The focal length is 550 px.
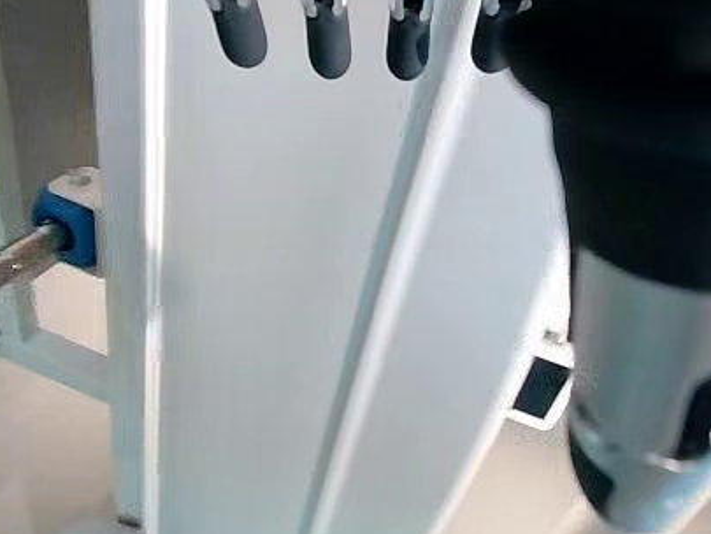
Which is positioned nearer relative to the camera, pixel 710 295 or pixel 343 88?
pixel 710 295

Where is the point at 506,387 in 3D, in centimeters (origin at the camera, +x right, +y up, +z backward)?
(6.6, -5.2, -23.7)

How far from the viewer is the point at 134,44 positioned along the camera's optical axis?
0.23 m

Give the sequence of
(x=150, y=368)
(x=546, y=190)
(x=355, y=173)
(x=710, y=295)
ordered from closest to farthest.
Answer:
(x=710, y=295)
(x=546, y=190)
(x=355, y=173)
(x=150, y=368)

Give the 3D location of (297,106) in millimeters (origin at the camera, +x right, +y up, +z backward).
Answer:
(-23, 64, -217)

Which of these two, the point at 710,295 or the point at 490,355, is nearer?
the point at 710,295

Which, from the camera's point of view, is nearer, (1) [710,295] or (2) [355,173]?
(1) [710,295]

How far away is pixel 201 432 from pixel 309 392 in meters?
0.09

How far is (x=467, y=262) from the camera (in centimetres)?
21.7

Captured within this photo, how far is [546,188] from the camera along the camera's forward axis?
0.631 feet

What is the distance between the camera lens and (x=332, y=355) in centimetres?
26.5

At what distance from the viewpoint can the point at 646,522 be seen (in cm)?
8.9

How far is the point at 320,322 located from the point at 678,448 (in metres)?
0.19

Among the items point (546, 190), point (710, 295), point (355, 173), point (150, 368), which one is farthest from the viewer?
point (150, 368)

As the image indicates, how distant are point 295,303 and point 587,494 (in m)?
0.18

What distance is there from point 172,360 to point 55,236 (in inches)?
4.74

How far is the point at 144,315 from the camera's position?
30.0cm

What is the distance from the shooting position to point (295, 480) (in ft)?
1.04

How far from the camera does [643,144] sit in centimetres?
5.4

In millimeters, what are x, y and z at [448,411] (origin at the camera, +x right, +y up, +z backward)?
(43, -67, -254)

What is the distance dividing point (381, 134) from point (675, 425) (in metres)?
0.16

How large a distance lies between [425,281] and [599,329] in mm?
155

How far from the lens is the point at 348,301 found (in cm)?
24.8
